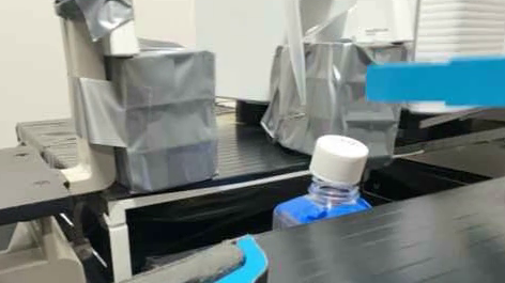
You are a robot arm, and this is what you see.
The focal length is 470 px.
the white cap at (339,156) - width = 3.8 centimeters
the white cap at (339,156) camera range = 35.5 centimeters
